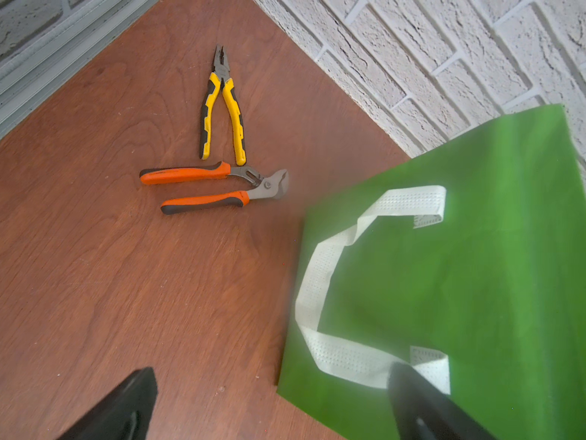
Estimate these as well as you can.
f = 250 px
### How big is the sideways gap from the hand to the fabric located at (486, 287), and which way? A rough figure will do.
Looks like 13 cm right.

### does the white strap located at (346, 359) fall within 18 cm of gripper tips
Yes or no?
Yes.

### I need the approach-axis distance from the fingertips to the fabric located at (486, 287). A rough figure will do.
About 7 cm, forward only.

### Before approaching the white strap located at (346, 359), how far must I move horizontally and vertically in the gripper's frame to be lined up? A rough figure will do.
Shift 5 cm right and 7 cm down.

